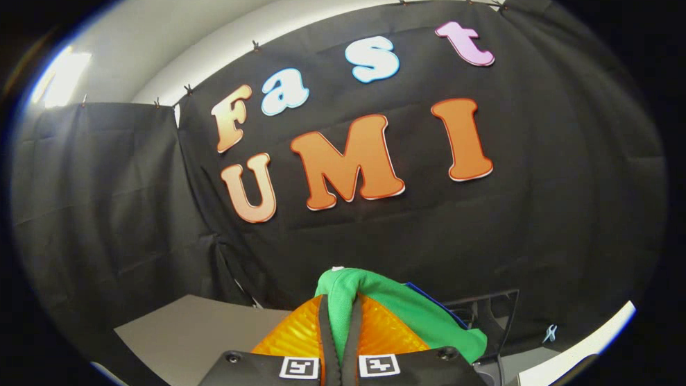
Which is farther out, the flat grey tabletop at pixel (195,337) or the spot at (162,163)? The spot at (162,163)
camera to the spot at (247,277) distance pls ~1165 mm
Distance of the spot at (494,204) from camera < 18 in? No
